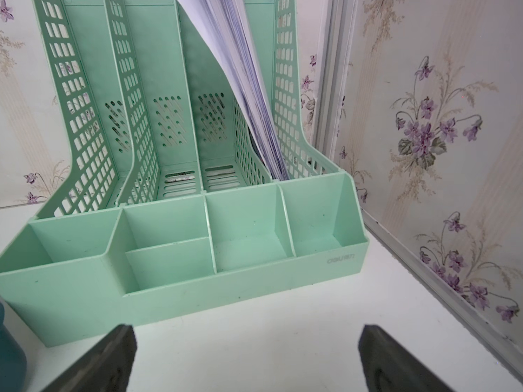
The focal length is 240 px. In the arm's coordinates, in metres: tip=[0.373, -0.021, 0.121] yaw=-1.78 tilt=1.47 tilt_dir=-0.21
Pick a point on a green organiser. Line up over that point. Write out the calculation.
Green organiser: pixel (169, 231)
Going straight down, the gripper lands: below the image
Offset right in the image ≈ -0.083 m
Offset up in the image ≈ 0.146 m
Image right, in the arm's axes = (cos(yaw), sin(yaw)) = (cos(-1.78), sin(-1.78)) = (-0.208, -0.978)
Image up, in the arm's axes = (-sin(yaw), cos(yaw)) = (0.978, -0.208)
Move = offset right · image right + offset up · image up = -0.083 · (-0.208, -0.978) + 0.146 · (0.978, -0.208) = (0.160, 0.051) m
New position = tip + move = (0.373, -0.021) + (0.160, 0.051) = (0.533, 0.030) m
Distance to move = √(0.160² + 0.051²) = 0.168 m
Lined up before the move (within 0.02 m)? 0.168 ≥ 0.02, so no
